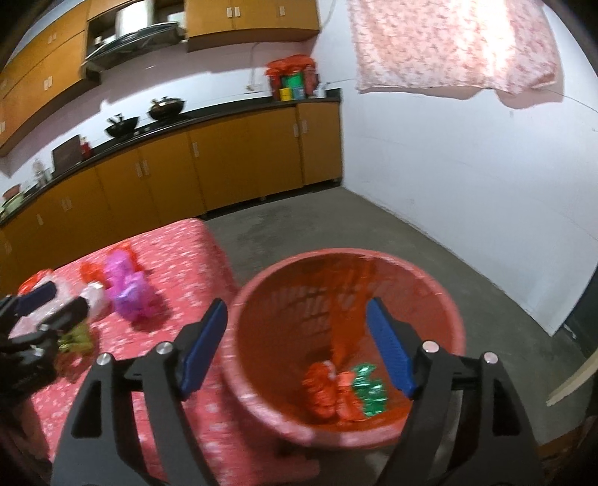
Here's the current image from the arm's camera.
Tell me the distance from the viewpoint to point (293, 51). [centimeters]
163.9

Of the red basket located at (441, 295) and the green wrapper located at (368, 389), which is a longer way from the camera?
green wrapper

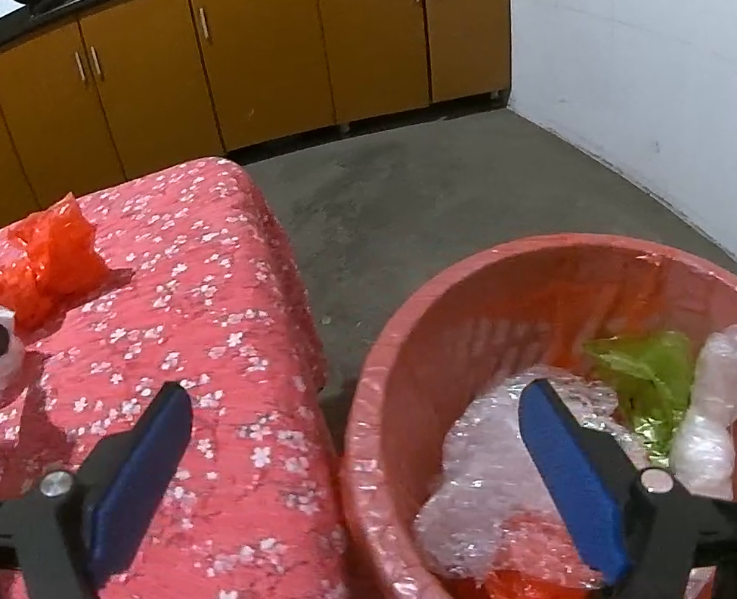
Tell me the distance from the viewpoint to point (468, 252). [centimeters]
110.5

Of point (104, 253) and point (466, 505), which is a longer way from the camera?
point (104, 253)

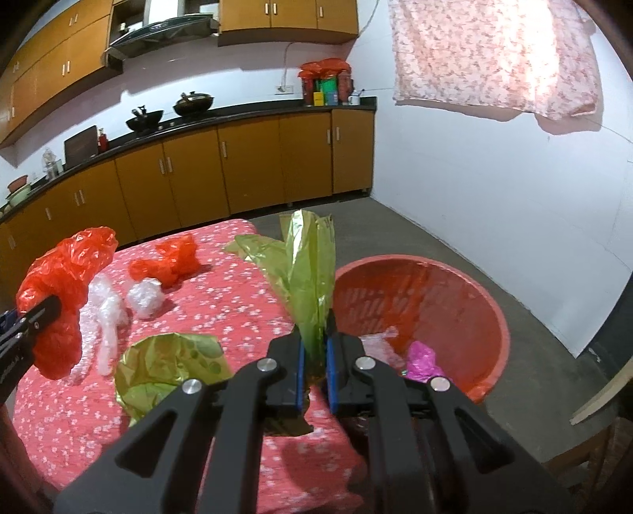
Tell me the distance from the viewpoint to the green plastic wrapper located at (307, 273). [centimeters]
9.7

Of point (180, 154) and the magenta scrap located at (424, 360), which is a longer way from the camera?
point (180, 154)

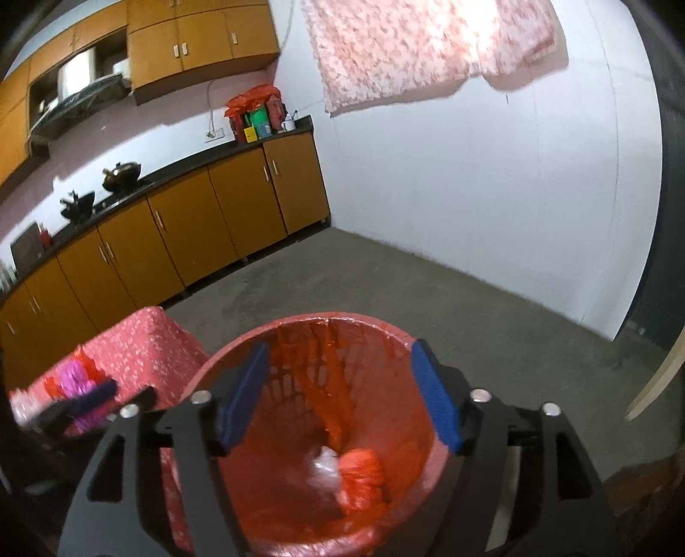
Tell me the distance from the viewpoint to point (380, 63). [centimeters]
86.6

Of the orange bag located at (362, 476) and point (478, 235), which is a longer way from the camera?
point (478, 235)

